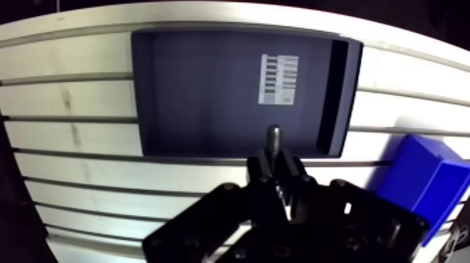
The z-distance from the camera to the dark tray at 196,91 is 25.9 cm.
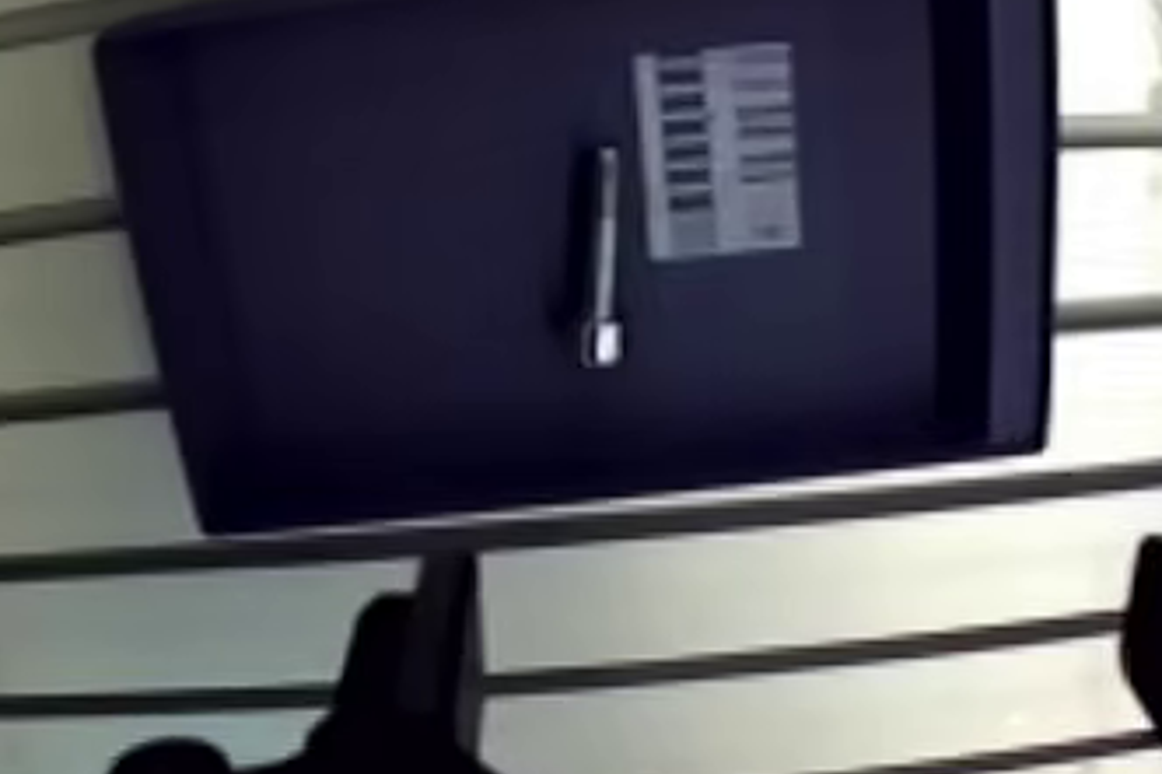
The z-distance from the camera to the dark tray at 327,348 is 32.7 cm.
